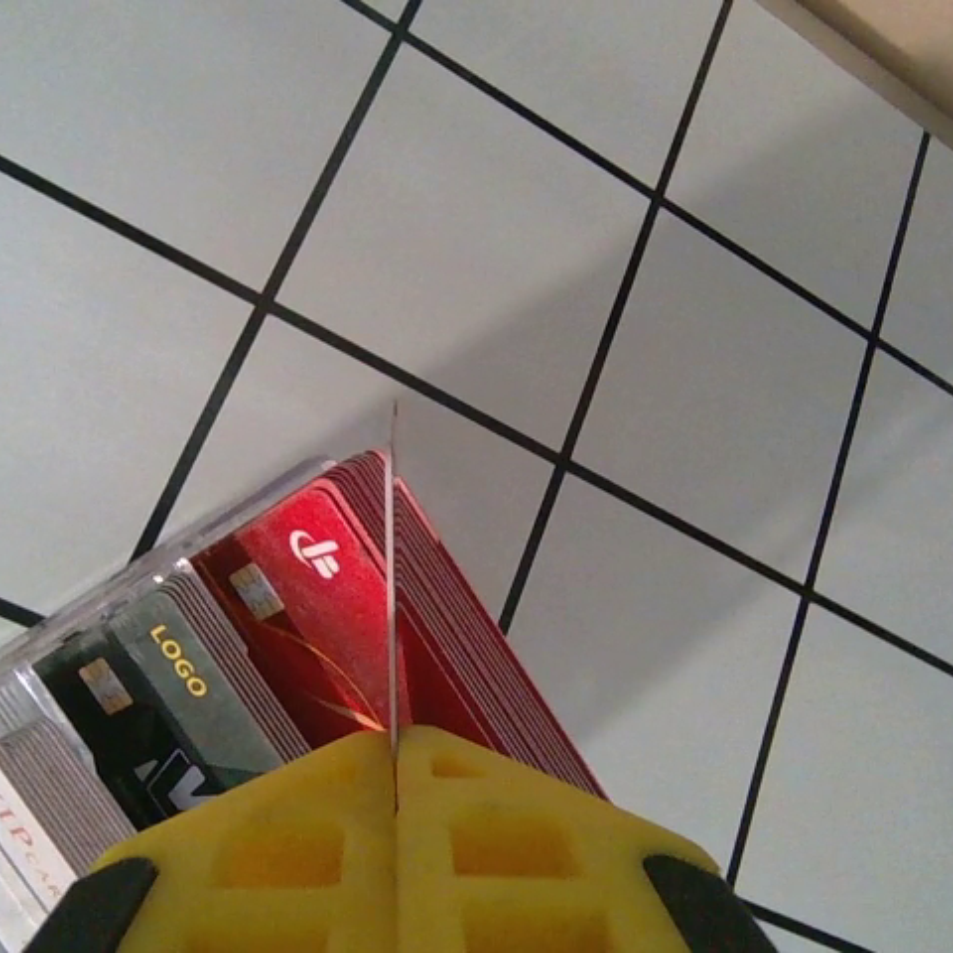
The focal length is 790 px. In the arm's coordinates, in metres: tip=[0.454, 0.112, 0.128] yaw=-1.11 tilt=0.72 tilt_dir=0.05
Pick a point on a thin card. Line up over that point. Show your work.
Thin card: at (394, 576)
Spot straight below the gripper: (294, 726)
Gap right in the image: about 0.010 m
Gap up in the image: about 0.025 m
Image right, in the arm's axes = (cos(yaw), sin(yaw)) = (cos(-1.11), sin(-1.11)) = (0.445, -0.896)
Image up, in the arm's axes = (-sin(yaw), cos(yaw)) = (0.896, 0.445)
Move = gap right * image right + gap up * image up = 0.010 * (0.445, -0.896) + 0.025 * (0.896, 0.445) = (0.027, 0.002) m
Target = tip + move = (0.454, 0.112) + (0.027, 0.002) = (0.481, 0.114) m
Distance to move = sqrt(0.027^2 + 0.002^2) = 0.027 m
Lined up before the move (within 0.02 m)? 0.027 >= 0.02, so no
